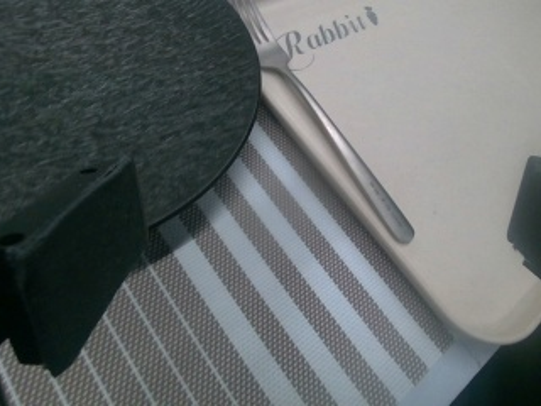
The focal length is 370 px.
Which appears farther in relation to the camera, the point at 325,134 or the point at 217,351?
the point at 325,134

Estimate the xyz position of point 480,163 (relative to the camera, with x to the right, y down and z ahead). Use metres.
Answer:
(0.135, -0.025, 0.223)

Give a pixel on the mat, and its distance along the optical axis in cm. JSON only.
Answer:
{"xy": [73, 83], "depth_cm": 20.2}

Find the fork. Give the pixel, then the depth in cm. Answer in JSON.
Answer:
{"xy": [350, 158], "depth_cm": 20.9}

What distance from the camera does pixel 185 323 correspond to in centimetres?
16.5

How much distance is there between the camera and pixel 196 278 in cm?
17.5

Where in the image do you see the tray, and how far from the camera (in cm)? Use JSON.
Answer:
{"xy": [469, 127], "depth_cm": 23.5}

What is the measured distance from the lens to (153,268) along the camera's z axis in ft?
0.572

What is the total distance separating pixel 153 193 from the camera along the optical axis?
171 millimetres

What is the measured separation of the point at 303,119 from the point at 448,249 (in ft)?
0.370

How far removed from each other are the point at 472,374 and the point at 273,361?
98 mm

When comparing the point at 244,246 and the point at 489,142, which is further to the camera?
the point at 489,142

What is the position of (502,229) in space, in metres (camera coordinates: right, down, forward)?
(0.138, 0.016, 0.205)

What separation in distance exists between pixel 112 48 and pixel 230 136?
0.091m

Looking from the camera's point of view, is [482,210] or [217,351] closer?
[217,351]

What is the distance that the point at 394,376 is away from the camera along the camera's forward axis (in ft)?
0.542

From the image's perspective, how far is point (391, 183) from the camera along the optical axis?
20.8 centimetres

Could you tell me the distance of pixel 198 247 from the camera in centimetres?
18.1

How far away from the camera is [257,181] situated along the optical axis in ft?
0.660
